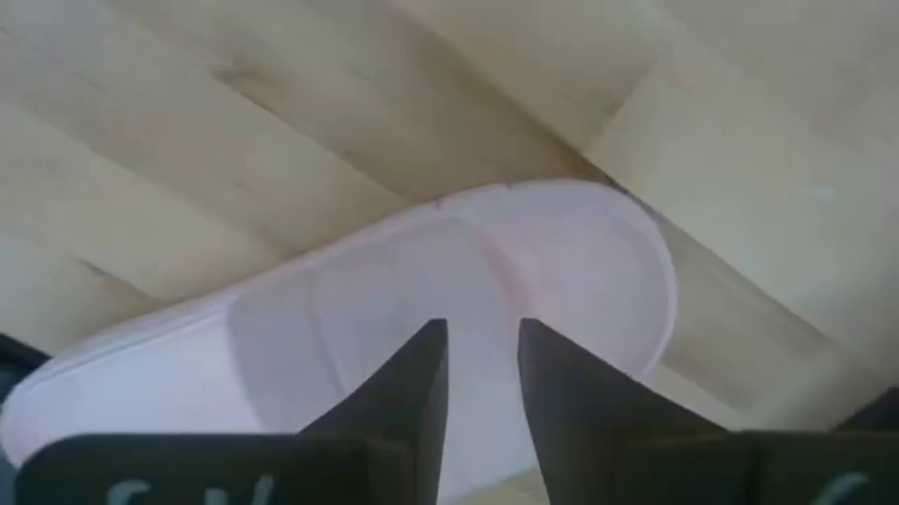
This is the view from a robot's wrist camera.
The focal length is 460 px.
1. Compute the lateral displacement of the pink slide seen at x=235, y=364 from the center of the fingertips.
The lateral move that lines the hand up with the pink slide seen at x=235, y=364 is 9.7 cm left.
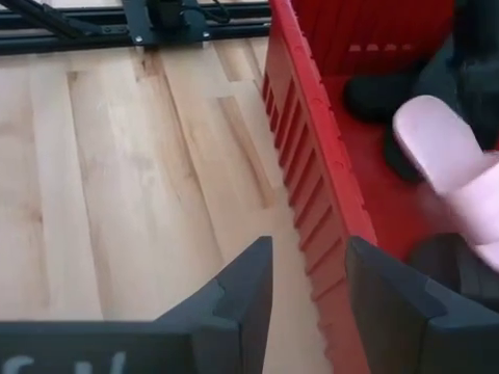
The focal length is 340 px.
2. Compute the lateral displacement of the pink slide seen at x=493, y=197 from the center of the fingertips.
The lateral move that lines the hand up with the pink slide seen at x=493, y=197 is 21.8 cm right.
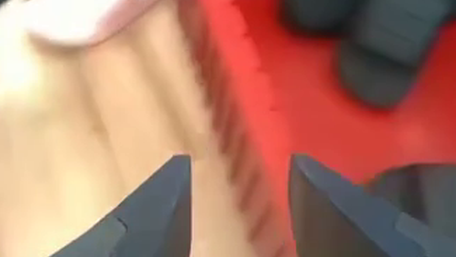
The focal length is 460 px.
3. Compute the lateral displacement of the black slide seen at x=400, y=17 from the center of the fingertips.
The lateral move that lines the hand up with the black slide seen at x=400, y=17 is 20.0 cm right.
